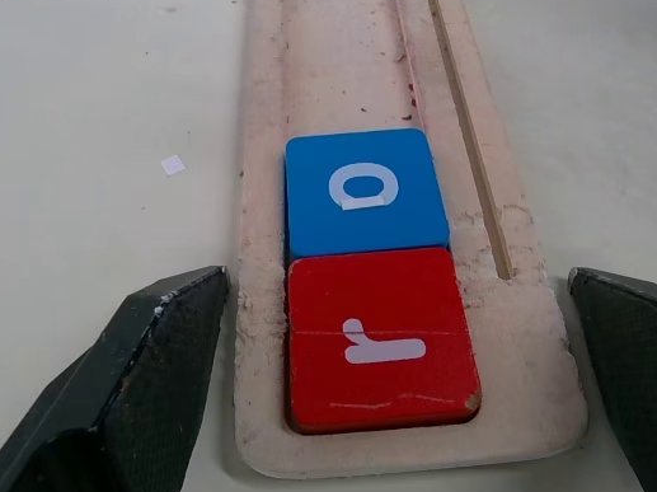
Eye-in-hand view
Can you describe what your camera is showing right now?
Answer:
A pale tray with a recessed channel lies on a whitish surface, holding a blue tile and a red tile end to end, each with a white mark. Dark gripper fingers show at the left and right edges, and a small scrap of white material lies off to the left.
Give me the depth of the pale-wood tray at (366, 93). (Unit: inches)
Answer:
5.0 inches
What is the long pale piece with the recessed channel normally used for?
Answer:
Holding tiles in place
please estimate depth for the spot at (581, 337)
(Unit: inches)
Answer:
3.8 inches
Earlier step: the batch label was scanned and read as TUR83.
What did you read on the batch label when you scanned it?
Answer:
TUR83
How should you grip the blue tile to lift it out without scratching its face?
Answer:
Gently, by its edges
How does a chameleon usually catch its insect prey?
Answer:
It shoots out its long, sticky tongue to grab the insect.
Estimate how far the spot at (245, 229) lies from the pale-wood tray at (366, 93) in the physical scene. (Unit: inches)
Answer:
2.0 inches
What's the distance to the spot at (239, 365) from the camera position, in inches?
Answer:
3.5 inches
